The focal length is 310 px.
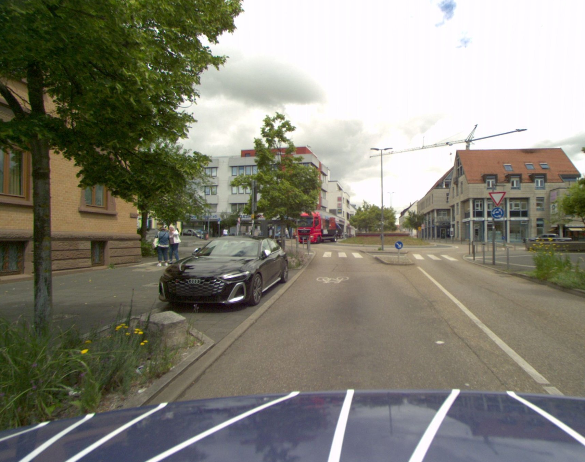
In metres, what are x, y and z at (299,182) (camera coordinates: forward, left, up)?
(14.64, -0.49, 2.24)

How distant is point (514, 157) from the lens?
47594 millimetres

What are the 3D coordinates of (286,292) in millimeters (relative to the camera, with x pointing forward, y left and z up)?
(8999, 51, -1728)

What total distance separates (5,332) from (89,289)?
381 centimetres

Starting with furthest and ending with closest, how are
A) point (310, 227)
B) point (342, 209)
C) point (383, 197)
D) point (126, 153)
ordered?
point (342, 209)
point (310, 227)
point (383, 197)
point (126, 153)

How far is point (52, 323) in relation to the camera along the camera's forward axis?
645 centimetres

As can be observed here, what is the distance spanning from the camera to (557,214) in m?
40.5

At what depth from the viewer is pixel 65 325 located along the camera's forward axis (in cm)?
629

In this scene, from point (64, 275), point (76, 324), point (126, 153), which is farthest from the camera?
point (64, 275)

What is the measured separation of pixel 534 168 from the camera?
44.7 m

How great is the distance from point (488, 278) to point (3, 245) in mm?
14472

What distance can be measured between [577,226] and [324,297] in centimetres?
5193

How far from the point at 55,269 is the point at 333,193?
69517mm

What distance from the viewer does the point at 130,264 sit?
14.1 metres

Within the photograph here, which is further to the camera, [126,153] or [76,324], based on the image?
[76,324]

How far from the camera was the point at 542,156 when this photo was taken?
46.3 m

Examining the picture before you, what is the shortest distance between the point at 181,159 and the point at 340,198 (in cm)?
7472

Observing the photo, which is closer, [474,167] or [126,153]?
[126,153]

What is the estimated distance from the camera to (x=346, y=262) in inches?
652

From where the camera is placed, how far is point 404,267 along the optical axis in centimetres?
1395

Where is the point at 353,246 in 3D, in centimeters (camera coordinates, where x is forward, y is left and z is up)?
(3096, -642, -161)

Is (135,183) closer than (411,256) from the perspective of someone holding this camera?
Yes

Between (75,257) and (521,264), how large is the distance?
18.2 meters
